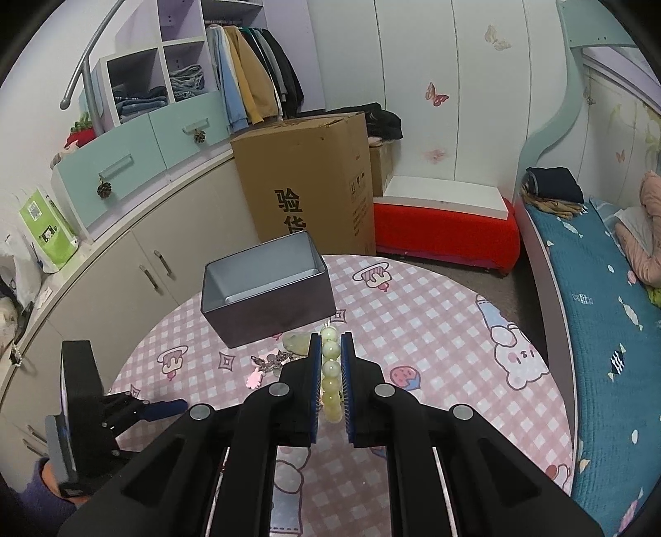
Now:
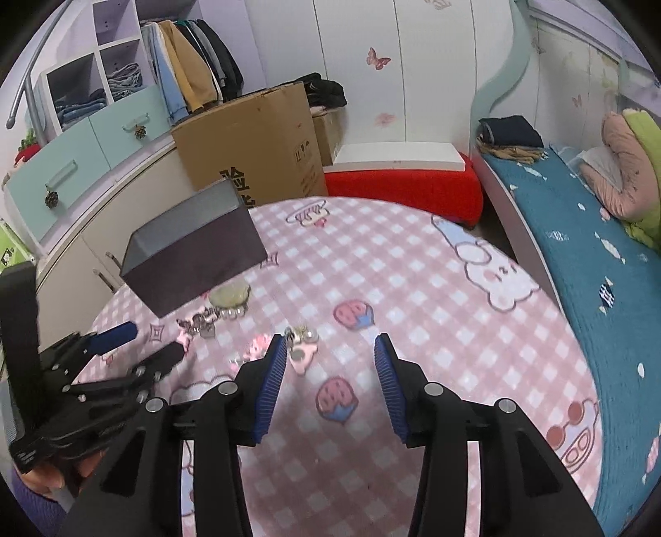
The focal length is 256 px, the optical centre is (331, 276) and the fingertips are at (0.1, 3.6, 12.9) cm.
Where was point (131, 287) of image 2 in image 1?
[206, 317]
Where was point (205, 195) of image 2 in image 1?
[282, 243]
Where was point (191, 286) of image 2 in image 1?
[265, 327]
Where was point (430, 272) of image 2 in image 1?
[468, 350]
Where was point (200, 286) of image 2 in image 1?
[273, 328]
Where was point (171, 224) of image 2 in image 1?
[249, 267]
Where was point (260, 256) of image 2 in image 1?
[330, 311]
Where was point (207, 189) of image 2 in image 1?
[285, 237]
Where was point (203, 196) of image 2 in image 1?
[279, 244]
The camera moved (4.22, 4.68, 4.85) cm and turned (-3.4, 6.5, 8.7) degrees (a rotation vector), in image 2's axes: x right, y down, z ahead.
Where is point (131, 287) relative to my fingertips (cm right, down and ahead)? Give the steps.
Match in image 1: (206, 317)
Lens distortion: too large to triangulate
Depth by eye ≈ 19.2 cm
Right of the camera ≈ -19.5 cm
Down from the camera ≈ 1.1 cm
Offset = (right, down, depth) - fingertips = (-19.5, 1.1, 19.2) - (0.1, 3.6, 12.9) = (-19.6, -2.5, 6.3) cm
Is that point where the fingertips would close? no
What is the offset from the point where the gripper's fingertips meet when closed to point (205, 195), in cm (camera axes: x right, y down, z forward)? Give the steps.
Match in image 1: (282, 243)
Lens distortion: too large to triangulate
Depth by eye ≈ 26.9 cm
Right of the camera ≈ -15.1 cm
Down from the camera ≈ -9.8 cm
Offset = (right, down, depth) - fingertips = (-15.1, -9.8, 26.9) - (0.1, 3.6, 12.9) = (-15.2, -13.4, 14.0) cm
Is that point where the fingertips would close? no
